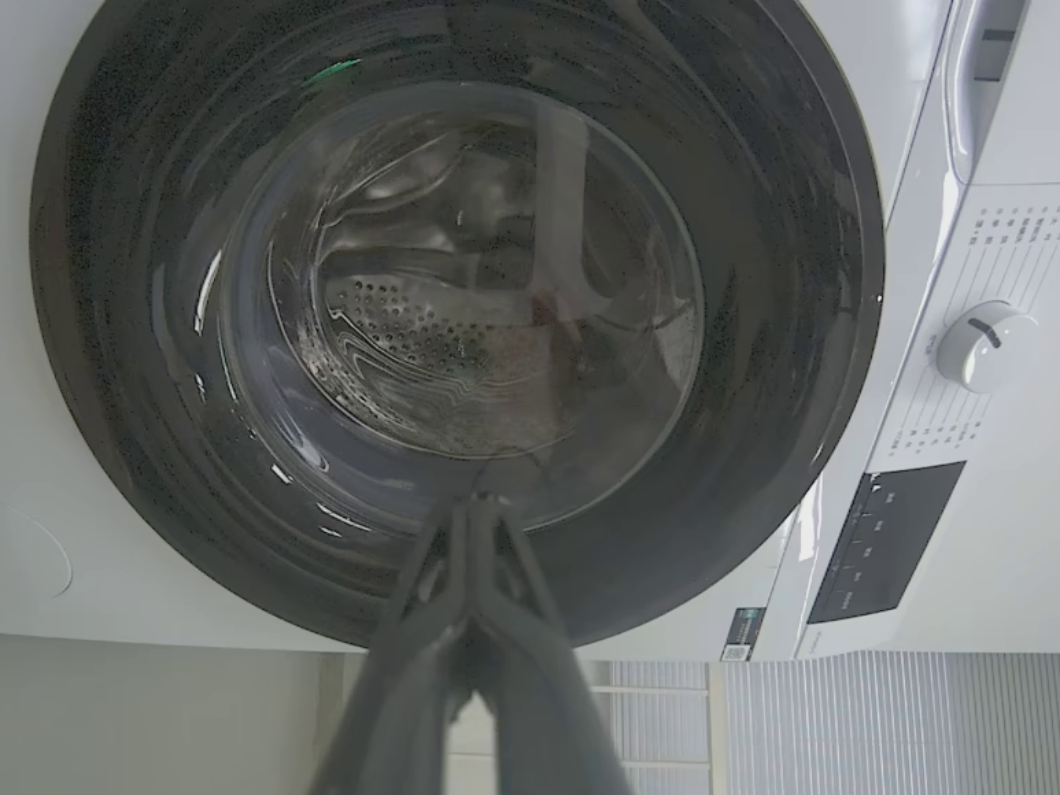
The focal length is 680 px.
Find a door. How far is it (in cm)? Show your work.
Position in the image: (133, 341)
Edges: (40, 323), (875, 323)
Span in the image = 875 - 40 = 835 px
Actual span ~ 50.6 cm
Depth = focal length * actual span / span in the image = 680 * 50.6 / 835 = 41.2 cm
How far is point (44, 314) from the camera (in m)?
0.415
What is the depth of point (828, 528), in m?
0.524
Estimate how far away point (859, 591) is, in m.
0.567
